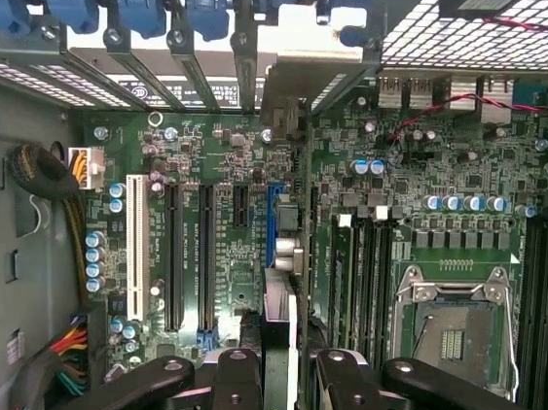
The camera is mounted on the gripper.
For the log: distance between the spot at [319, 170] and the spot at [17, 382]? Give it in cm. A rough figure will do. Answer in JSON.
Answer: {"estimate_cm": 19}
Find the gpu. Give the pixel, then the depth in cm. Answer in JSON.
Answer: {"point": [279, 310], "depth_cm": 13}
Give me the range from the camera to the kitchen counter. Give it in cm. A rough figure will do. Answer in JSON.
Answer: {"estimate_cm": null}
Give a pixel on the motherboard, and its distance along the optical axis in cm. Answer in JSON.
Answer: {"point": [244, 204], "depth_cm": 23}
Quick check: how far is the spot at [63, 191] from the spot at [164, 227]? Give it in cm. A rough figure will do. Answer in JSON.
Answer: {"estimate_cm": 7}
